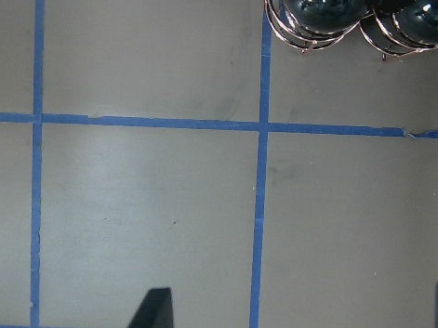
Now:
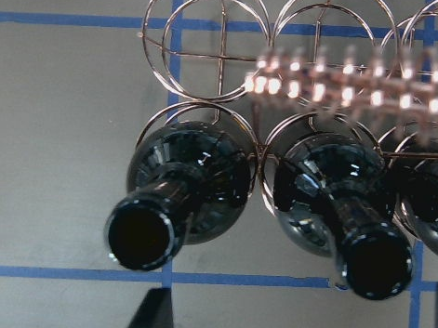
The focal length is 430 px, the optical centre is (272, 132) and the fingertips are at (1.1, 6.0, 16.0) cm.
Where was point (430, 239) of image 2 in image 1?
out of view
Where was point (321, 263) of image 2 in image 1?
[399, 113]
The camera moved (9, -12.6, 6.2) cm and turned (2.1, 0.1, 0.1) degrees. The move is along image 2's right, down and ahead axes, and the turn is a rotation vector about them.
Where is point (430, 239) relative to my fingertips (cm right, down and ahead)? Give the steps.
Match in image 1: out of view, so can't triangulate
Depth by eye ≈ 25.6 cm
Right of the camera = (x - centre x) × depth / focal length = (430 - 272) × 25.6 / 430 = 9.4 cm
Down from the camera = (y - centre y) × depth / focal length = (239 - 132) × 25.6 / 430 = 6.4 cm
From the fingertips = (right, down, depth) - fingertips = (9.4, 6.4, 25.6) - (1.1, 6.0, 16.0) = (8.3, 0.4, 9.6) cm
Between the fingers? no
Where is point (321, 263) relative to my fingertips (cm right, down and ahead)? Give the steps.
Match in image 1: (399, 113)
Lens distortion: small
Without the rotation = (399, 113) rotated by (-2.1, -0.1, -0.1) degrees = (398, 129)
Parallax in y = 129 - 263 = -134 px
Pixels from centre = 129 - 132 = -3 px
Depth = (focal length × move down - pixels from centre × move ahead) / parallax = (430 × (-12.6) - (-3) × 6.2) / (-134) = (-5418 - (-18.6)) / (-134) = -5399.4 / (-134) = 40.3 cm
Right of the camera = (x - centre x) × depth / focal length = (321 - 272) × 40.3 / 430 = 4.6 cm
Down from the camera = (y - centre y) × depth / focal length = (263 - 132) × 40.3 / 430 = 12.3 cm
From the fingertips = (right, down, depth) - fingertips = (4.6, 12.3, 40.3) - (1.1, 6.0, 16.0) = (3.5, 6.3, 24.3) cm
Between the fingers? no
